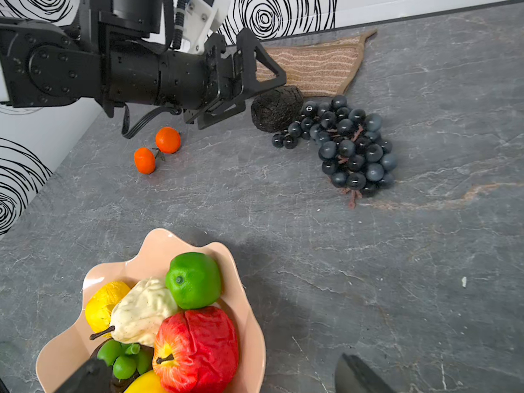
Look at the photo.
- is the fruit bowl at x=66, y=352 left or right of the green lime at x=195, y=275 in this picture?
- left
- Is the fruit bowl at x=66, y=352 sitting left or right of the red apple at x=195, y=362 in the photo?
- left
- If the red apple were slid to the green lime, which way would it move in the image, down or up?
- up
- Which way does the fruit bowl at x=66, y=352 have to go in the picture to reach the green lime? Up or down?
- up
- Is the green lime less broad than 9.2 cm?
- yes
